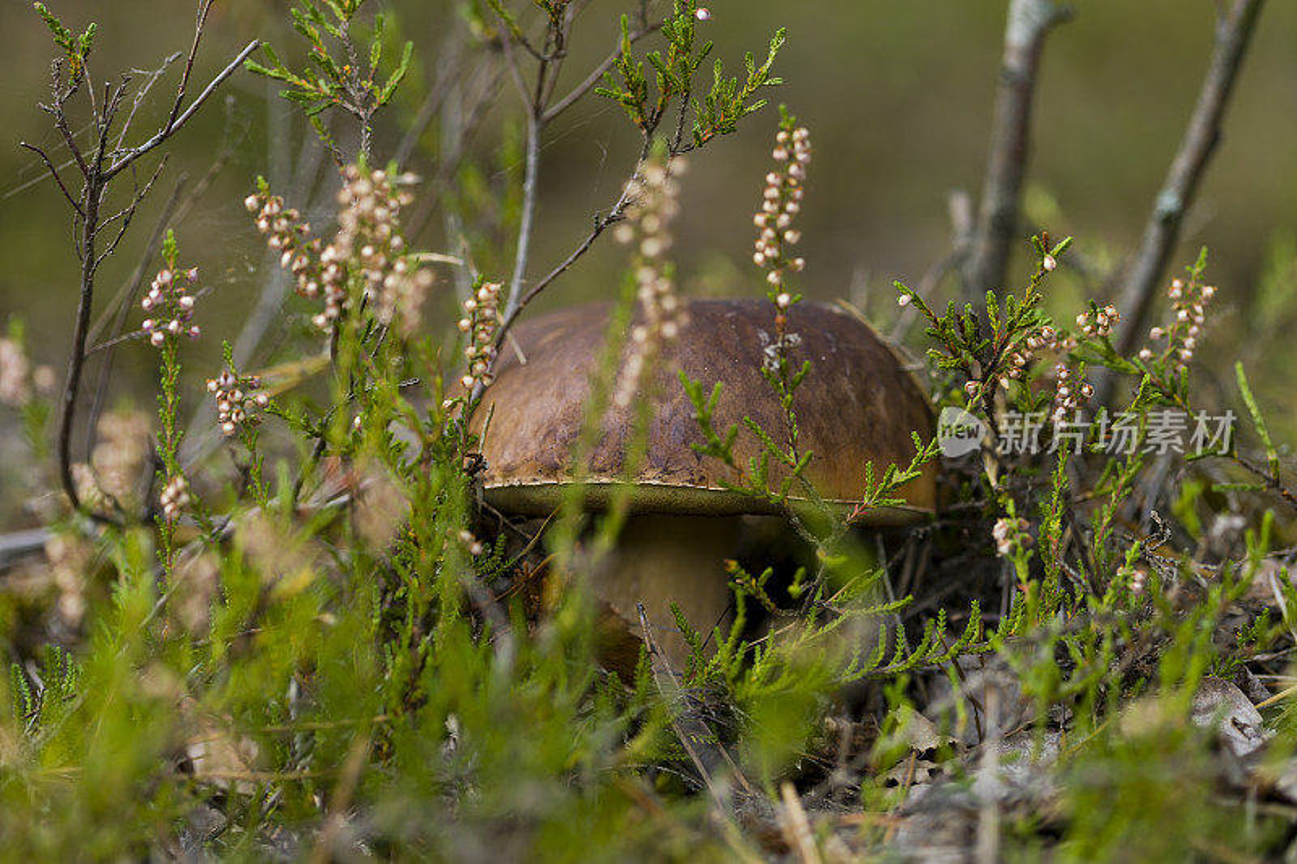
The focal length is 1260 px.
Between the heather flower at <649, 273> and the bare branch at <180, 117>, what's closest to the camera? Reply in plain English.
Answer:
Of the heather flower at <649, 273> and the bare branch at <180, 117>, the shallower in depth is the heather flower.
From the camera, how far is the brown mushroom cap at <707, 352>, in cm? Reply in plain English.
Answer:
The estimated depth of the brown mushroom cap at <707, 352> from the camera is 31.0 cm.
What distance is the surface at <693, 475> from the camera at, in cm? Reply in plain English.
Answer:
The scene depth at the surface at <693, 475> is 29.0 cm.
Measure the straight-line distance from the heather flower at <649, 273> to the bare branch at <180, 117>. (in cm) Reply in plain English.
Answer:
Measured in 3D, the distance from the heather flower at <649, 273> to the bare branch at <180, 117> is 13.8 cm.
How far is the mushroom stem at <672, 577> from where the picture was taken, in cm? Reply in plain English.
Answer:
The estimated depth of the mushroom stem at <672, 577> from the camera is 33.4 cm.
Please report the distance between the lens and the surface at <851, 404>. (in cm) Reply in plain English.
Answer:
From the viewpoint of this photo, the surface at <851, 404> is 31.5 cm away.
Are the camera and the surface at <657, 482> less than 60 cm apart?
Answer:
Yes.
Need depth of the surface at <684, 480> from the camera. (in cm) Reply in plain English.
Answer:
The surface at <684, 480> has a depth from the camera of 28.9 cm.
